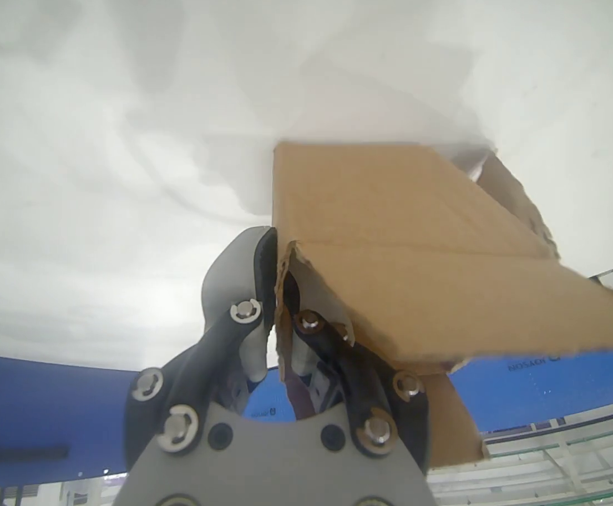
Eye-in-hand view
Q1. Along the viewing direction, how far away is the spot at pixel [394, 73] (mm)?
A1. 110 mm

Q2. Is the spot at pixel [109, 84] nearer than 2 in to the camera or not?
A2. No

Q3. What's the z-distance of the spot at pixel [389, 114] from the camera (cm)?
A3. 12.5 cm

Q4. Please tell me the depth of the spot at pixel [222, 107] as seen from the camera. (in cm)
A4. 10.7 cm

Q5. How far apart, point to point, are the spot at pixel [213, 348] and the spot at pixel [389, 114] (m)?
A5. 0.123 m

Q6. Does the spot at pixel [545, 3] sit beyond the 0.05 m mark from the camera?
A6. Yes

